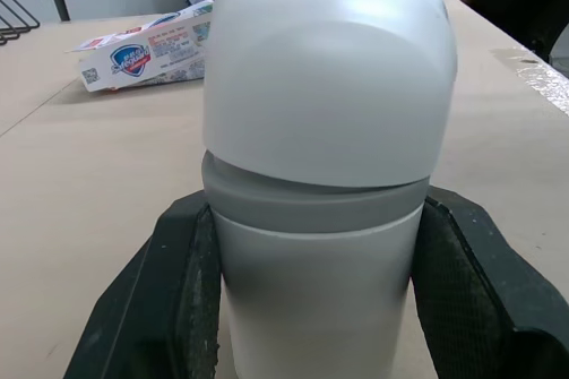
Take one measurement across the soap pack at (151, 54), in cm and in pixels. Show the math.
Actual size ≈ 4.4 cm
Edges: (141, 27), (162, 83)
Apparent size = √((162 − 141)² + (83 − 27)²) = 60 px
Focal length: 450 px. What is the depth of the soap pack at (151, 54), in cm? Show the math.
Depth = focal length × actual size / apparent size = 450 × 4.4 / 60 = 33.0 cm
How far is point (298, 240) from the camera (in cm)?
7.0
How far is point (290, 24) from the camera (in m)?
0.06
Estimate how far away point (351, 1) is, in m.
0.06
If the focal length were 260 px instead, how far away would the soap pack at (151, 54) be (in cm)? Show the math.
Depth = focal length × actual size / apparent size = 260 × 4.4 / 60 = 19.1 cm
